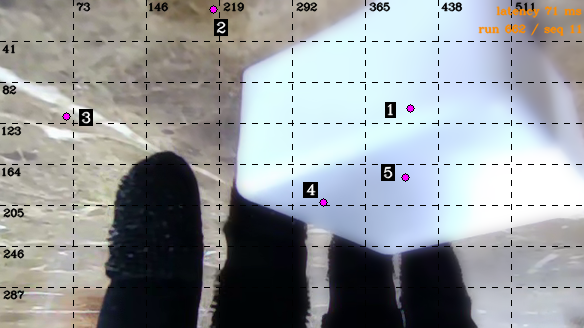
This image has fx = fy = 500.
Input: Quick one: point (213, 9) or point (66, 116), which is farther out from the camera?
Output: point (66, 116)
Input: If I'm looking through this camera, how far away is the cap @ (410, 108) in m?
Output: ~0.077 meters
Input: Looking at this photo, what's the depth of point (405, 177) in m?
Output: ~0.082 meters
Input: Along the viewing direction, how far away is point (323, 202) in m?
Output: ~0.092 meters
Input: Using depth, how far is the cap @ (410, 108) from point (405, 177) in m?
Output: ~0.012 meters
